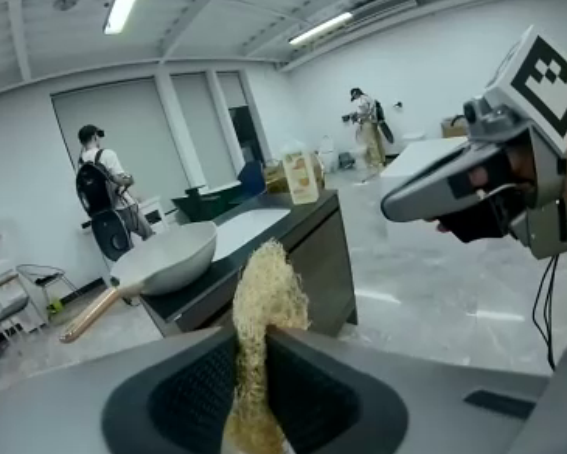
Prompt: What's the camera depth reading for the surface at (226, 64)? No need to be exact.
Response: Looks like 12 ft.

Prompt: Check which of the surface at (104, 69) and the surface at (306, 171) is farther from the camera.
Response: It's the surface at (104, 69).

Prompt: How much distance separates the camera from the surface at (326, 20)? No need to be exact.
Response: Roughly 9 ft.

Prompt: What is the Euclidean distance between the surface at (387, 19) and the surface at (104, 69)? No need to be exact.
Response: It comes to 15 ft.

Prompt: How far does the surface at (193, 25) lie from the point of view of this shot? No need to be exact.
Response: Somewhere near 8 ft.

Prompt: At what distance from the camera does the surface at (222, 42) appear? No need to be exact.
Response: Approximately 11 ft.

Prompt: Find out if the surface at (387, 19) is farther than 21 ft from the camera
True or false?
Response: false

